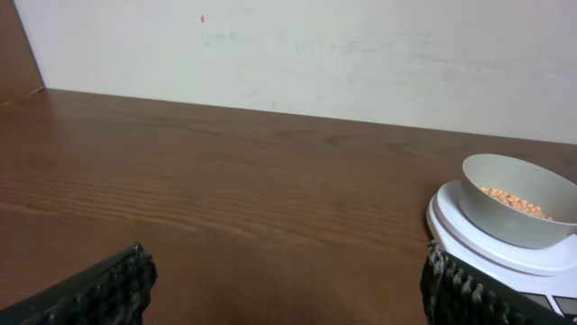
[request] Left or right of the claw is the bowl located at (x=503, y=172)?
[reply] right
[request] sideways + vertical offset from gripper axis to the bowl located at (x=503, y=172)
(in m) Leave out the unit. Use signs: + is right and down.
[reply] (0.254, 0.091)
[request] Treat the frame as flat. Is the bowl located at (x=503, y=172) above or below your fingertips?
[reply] Above.
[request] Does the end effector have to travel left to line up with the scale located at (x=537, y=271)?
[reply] No.
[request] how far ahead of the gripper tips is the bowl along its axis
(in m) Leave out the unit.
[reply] 0.236
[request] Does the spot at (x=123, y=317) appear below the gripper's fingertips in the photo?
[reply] Yes.
